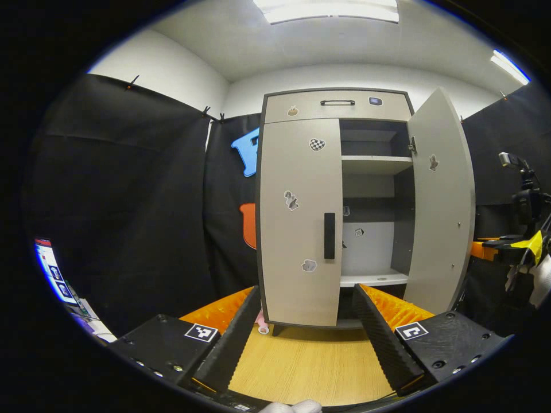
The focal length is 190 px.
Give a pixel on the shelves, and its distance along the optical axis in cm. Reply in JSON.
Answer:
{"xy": [375, 164], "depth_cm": 51.7}

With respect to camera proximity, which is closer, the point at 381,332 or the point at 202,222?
the point at 381,332

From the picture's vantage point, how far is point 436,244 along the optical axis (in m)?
0.294

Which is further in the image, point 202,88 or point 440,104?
point 202,88

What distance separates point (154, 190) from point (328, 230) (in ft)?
2.828

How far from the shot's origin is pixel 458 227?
0.211 m

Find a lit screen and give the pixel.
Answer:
(53,272)

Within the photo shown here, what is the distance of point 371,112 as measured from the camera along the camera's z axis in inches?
17.99

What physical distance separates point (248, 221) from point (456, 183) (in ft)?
3.304

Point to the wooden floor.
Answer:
(306, 366)

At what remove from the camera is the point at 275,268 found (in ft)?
1.773

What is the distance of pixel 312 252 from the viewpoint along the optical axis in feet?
1.670

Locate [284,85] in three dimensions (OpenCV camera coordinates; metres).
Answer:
(0.017, -1.198, 1.287)

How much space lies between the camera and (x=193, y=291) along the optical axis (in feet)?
3.038

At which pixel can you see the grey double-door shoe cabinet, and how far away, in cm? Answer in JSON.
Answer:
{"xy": [346, 109], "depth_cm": 48.2}

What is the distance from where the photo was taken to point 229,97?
1486 millimetres

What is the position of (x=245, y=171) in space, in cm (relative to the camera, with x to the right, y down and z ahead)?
(-18.7, -23.9, 108.3)

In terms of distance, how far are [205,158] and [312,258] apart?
3.330 ft

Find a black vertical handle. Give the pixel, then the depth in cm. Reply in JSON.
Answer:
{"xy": [329, 236], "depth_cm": 47.6}

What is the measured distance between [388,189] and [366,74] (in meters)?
1.269

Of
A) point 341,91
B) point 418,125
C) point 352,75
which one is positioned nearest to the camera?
point 418,125

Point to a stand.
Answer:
[527, 195]

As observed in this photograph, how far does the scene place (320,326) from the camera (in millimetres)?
514
